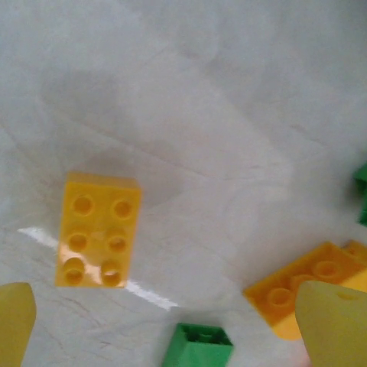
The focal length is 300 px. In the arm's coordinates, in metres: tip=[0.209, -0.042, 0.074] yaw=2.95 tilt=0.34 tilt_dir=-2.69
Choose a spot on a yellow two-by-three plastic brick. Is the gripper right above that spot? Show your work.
Yellow two-by-three plastic brick: pixel (95, 230)
Going straight down, the gripper lands at: (137, 241)
Offset right in the image ≈ -0.018 m
Offset up in the image ≈ 0.008 m
Image right, in the arm's axes = (cos(yaw), sin(yaw)) = (cos(2.95), sin(2.95)) = (-0.982, 0.190)
Image up, in the arm's axes = (-sin(yaw), cos(yaw)) = (-0.190, -0.982)
Move = offset right · image right + offset up · image up = -0.018 · (-0.982, 0.190) + 0.008 · (-0.190, -0.982) = (0.016, -0.011) m
Goal = tip + move = (0.209, -0.042) + (0.016, -0.011) = (0.225, -0.053) m
Distance to move = √(0.016² + (-0.011)²) = 0.019 m
Lined up (within 0.02 m)? 0.019 < 0.02, so yes
